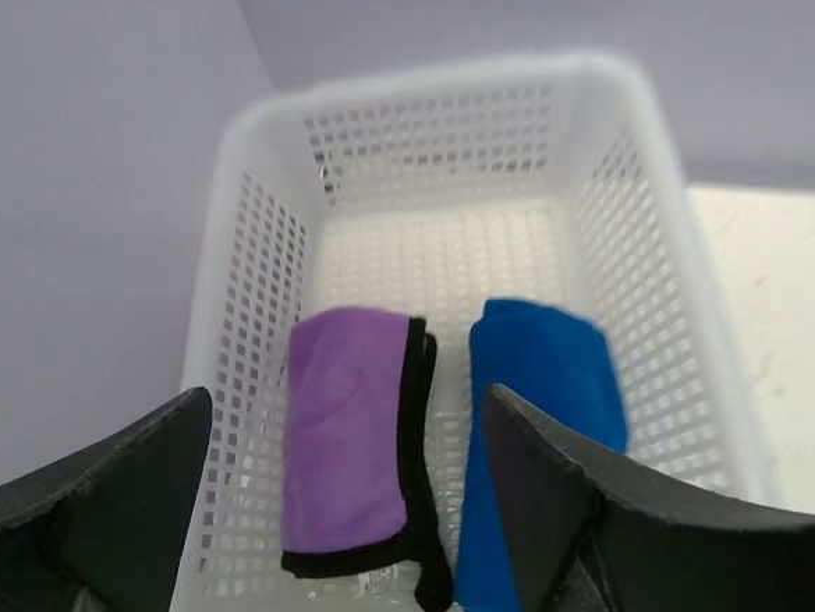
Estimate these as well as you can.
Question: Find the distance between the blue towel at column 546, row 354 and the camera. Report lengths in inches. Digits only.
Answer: 11.5

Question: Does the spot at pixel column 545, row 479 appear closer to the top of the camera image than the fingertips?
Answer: no

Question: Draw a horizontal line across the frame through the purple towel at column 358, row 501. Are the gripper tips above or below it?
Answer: above

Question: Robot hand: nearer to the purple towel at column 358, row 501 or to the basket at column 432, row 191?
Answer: purple towel

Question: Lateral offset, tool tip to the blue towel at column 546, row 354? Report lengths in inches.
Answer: right: 3.9

